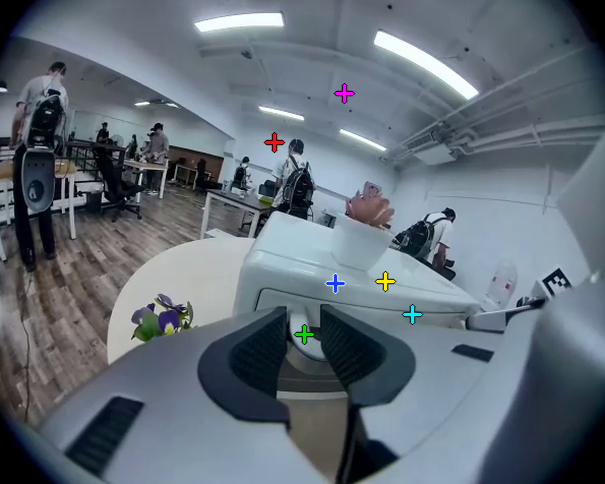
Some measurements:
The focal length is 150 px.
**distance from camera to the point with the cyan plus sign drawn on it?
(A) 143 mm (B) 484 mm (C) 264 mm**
(A) 143 mm

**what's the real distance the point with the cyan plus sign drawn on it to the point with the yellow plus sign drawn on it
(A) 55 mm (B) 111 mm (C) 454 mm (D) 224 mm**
(A) 55 mm

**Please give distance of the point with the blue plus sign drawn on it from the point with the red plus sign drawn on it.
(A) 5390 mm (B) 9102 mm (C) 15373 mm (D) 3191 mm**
(A) 5390 mm

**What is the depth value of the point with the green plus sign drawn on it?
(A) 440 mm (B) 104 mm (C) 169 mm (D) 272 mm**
(B) 104 mm

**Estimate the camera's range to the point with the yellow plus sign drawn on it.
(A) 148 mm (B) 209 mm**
(A) 148 mm

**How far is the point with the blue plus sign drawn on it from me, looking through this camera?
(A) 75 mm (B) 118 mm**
(B) 118 mm

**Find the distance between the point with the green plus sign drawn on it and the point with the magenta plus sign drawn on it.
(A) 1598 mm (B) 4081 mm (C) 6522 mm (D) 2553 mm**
(B) 4081 mm

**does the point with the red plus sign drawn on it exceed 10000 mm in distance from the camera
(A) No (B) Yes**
(A) No

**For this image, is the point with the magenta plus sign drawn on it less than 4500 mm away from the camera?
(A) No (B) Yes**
(B) Yes

